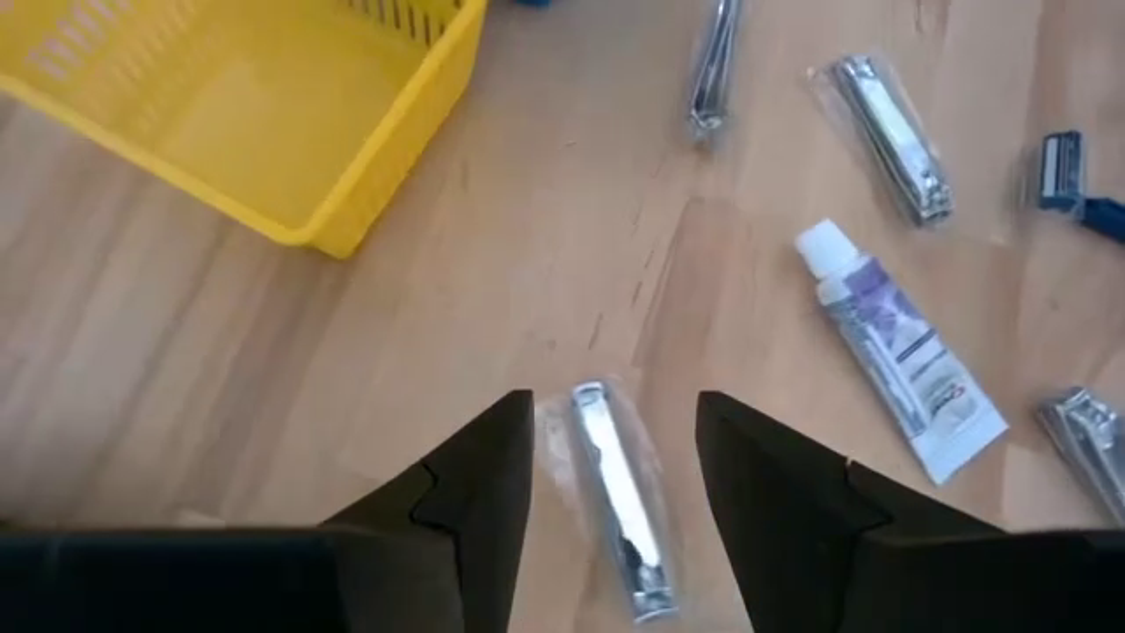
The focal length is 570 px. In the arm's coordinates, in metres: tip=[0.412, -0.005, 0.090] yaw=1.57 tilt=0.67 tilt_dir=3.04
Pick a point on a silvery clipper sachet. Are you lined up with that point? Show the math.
Silvery clipper sachet: at (616, 507)
Where the gripper would land if it went straight down: (576, 461)
Error right in the image ≈ 0.013 m
Error up in the image ≈ -0.015 m
Image right, in the arm's axes = (cos(yaw), sin(yaw)) = (cos(1.57), sin(1.57)) = (0.001, 1.000)
Image up, in the arm's axes = (-sin(yaw), cos(yaw)) = (-1.000, 0.001)
Move = error right · image right + error up · image up = 0.013 · (0.001, 1.000) + (-0.015) · (-1.000, 0.001) = (0.015, 0.013) m
Goal = tip + move = (0.412, -0.005) + (0.015, 0.013) = (0.427, 0.008) m
Length of the move = √(0.015² + 0.013²) = 0.01985 m
Lined up (within 0.02 m)? 0.01985 < 0.02, so yes
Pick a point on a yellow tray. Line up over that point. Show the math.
Yellow tray: at (248, 106)
Where the gripper would land if it went straight down: (576, 461)
Error right in the image ≈ -0.127 m
Error up in the image ≈ 0.130 m
Image right, in the arm's axes = (cos(yaw), sin(yaw)) = (cos(1.57), sin(1.57)) = (0.001, 1.000)
Image up, in the arm's axes = (-sin(yaw), cos(yaw)) = (-1.000, 0.001)
Move = error right · image right + error up · image up = -0.127 · (0.001, 1.000) + 0.130 · (-1.000, 0.001) = (-0.130, -0.127) m
Goal = tip + move = (0.412, -0.005) + (-0.130, -0.127) = (0.282, -0.132) m
Length of the move = √((-0.130)² + (-0.127)²) = 0.182 m
Already lined up (within 0.02 m)? 0.182 ≥ 0.02, so no
